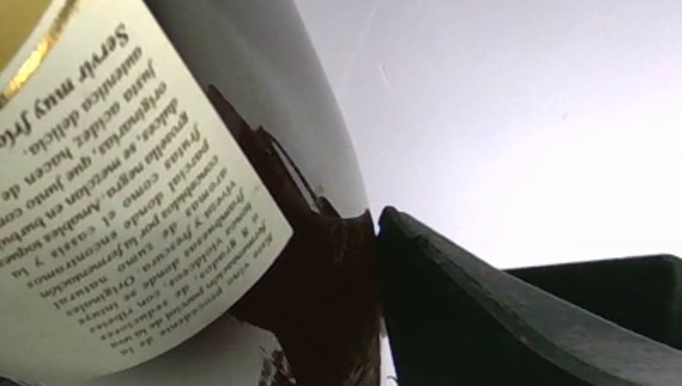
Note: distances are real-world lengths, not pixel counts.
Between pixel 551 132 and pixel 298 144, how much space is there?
594mm

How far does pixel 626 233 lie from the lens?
2.220 feet

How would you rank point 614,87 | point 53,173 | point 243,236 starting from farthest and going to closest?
point 614,87 → point 243,236 → point 53,173

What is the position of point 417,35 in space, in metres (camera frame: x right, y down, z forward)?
(0.064, -0.137, 0.654)

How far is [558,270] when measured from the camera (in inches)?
8.17

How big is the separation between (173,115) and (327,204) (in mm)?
42

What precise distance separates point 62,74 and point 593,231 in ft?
2.16

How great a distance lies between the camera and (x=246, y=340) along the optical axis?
10.6cm

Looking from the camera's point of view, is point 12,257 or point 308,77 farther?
point 308,77

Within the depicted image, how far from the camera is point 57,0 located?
5.7 cm

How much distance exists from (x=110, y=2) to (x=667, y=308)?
165mm

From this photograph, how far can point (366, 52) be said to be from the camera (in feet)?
2.15

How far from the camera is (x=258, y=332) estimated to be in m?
0.11

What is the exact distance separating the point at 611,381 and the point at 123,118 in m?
0.05

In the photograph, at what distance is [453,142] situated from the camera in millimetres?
668

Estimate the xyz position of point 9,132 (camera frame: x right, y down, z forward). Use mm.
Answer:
(-29, -5, 60)

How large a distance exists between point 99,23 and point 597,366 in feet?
0.19

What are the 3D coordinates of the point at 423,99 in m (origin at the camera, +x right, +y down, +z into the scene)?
(0.068, -0.082, 0.662)

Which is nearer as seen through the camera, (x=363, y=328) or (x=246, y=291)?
(x=246, y=291)

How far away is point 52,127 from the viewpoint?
6.3cm

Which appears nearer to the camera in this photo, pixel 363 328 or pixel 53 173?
pixel 53 173

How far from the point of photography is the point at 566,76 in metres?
0.66

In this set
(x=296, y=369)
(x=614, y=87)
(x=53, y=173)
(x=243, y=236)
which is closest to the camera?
(x=53, y=173)
